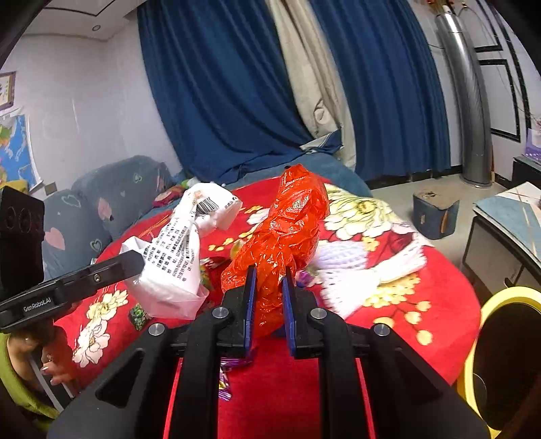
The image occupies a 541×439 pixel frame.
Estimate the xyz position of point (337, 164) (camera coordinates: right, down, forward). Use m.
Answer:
(0.400, -0.333, 1.130)

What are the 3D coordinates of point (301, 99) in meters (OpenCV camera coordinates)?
(0.251, -0.957, 1.403)

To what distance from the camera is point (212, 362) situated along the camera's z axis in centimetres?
5.1

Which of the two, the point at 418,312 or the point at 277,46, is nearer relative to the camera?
the point at 418,312

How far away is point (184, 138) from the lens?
1552mm

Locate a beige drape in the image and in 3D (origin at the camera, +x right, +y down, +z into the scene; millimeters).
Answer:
[304, 68], at (284, -1215, 1290)

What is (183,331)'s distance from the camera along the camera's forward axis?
6.9 cm

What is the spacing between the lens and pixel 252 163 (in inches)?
62.50

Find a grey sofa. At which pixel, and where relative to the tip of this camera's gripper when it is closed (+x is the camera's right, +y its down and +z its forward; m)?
(112, 199), offset (-1.163, -0.200, 1.081)

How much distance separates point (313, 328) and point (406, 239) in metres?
0.268

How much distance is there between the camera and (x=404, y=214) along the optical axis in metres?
1.320

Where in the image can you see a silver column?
[467, 101]

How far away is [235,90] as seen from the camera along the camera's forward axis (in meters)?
1.465

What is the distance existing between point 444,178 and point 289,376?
2.437 metres

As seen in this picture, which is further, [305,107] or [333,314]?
[305,107]

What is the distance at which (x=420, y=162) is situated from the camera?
1.596 meters

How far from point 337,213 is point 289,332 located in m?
0.353

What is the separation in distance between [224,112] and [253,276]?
1.760 meters

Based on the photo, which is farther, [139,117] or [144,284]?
[139,117]

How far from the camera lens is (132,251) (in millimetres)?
126
